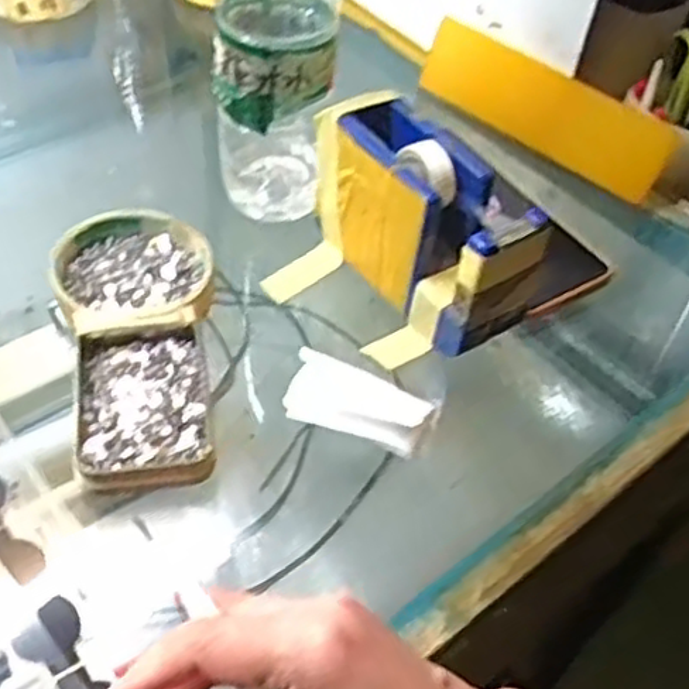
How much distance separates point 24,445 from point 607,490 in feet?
0.911

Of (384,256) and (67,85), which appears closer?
(384,256)

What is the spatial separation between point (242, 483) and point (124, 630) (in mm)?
252

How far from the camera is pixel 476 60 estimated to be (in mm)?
594

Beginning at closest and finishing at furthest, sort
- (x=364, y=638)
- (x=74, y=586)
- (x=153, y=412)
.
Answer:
(x=364, y=638) → (x=74, y=586) → (x=153, y=412)

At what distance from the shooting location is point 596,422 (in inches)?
26.02

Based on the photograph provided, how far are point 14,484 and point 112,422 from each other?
50 millimetres

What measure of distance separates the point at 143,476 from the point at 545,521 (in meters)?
0.184

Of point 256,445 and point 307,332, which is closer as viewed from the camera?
point 256,445

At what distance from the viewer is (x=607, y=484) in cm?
40.9

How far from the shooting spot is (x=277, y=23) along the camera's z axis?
1.600ft

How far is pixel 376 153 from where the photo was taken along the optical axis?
43.4 cm

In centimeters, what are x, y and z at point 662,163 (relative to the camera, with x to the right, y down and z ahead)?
(20.7, -11.5, 55.4)

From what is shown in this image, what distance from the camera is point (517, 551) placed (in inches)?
14.82

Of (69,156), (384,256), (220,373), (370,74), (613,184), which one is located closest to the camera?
(384,256)

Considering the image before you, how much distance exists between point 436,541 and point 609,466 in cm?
42.5

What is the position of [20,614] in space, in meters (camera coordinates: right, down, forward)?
(-0.129, 0.109, 0.330)

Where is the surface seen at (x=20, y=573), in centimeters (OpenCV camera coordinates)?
(-13.2, 9.5, 34.0)

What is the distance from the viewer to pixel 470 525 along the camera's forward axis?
2.655 ft

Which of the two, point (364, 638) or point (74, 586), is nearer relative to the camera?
point (364, 638)

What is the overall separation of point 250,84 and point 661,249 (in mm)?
306

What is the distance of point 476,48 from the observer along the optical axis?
59.5 centimetres

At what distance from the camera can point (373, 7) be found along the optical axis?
2.270 feet
